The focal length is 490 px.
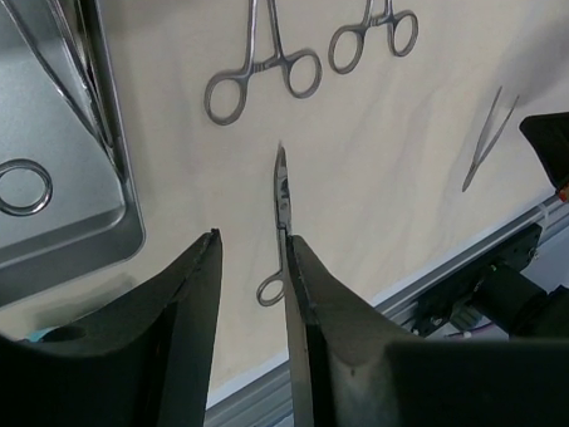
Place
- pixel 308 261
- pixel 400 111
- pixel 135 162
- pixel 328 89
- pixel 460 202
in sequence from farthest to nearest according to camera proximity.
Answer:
pixel 460 202 > pixel 400 111 > pixel 328 89 > pixel 135 162 > pixel 308 261

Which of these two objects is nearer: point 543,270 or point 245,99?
point 245,99

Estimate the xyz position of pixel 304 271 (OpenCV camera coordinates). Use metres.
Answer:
(0.004, 0.013, 0.111)

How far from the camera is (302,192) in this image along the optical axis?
33.2 centimetres

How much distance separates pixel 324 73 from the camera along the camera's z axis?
0.288m

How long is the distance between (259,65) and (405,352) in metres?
0.243

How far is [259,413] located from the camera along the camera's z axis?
0.459 metres

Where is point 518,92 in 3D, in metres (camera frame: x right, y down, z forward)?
(0.202, -0.105, 0.423)

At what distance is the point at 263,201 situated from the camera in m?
0.315

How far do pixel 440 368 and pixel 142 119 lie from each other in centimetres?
22.6

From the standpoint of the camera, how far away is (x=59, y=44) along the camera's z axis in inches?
7.76

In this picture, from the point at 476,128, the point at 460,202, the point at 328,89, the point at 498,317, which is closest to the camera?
the point at 328,89

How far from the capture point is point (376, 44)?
0.299 metres

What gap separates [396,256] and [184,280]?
370mm

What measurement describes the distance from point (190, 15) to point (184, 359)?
0.584 ft

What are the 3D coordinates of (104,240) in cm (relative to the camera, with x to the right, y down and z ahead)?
(-9.2, 1.4, 25.1)

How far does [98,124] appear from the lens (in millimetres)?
224

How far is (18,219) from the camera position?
22.7cm

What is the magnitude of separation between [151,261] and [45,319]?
64 millimetres

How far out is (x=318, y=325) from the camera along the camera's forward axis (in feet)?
0.267

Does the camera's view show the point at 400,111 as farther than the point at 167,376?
Yes

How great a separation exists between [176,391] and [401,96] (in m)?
0.291

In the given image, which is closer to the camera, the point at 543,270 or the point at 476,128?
the point at 476,128
